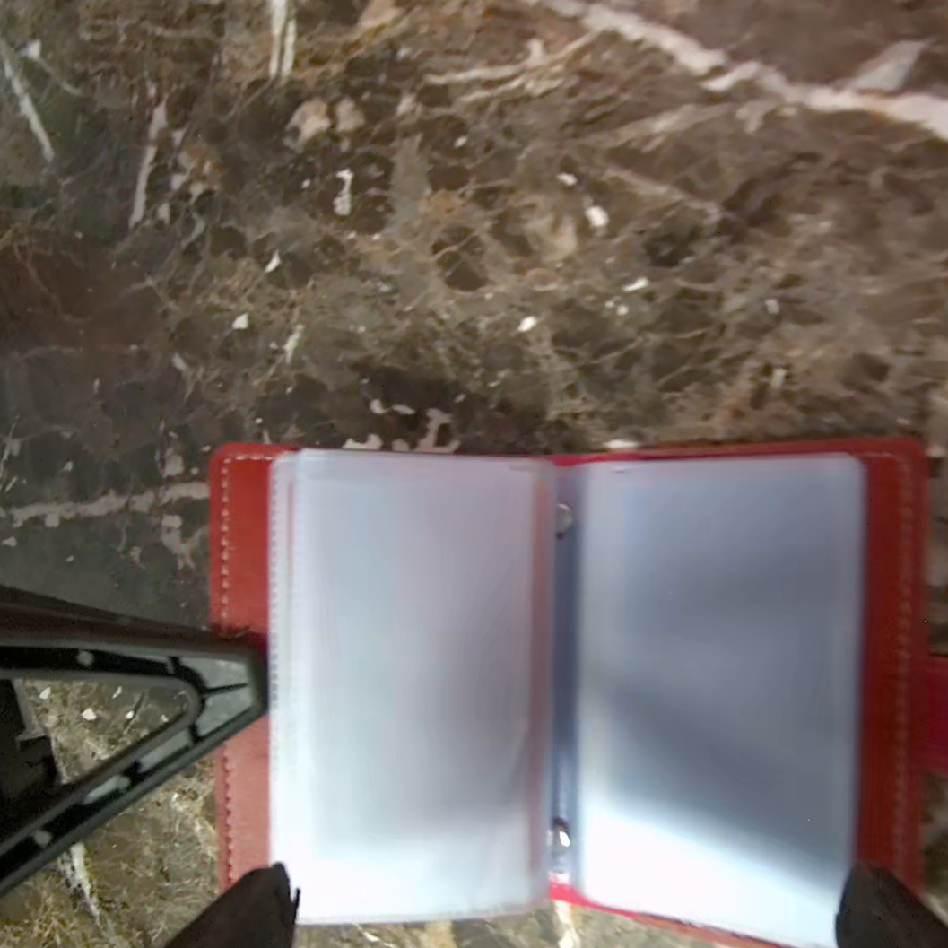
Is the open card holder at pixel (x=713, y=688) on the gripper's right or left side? Right
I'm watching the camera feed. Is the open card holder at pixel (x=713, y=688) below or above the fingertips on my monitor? Above
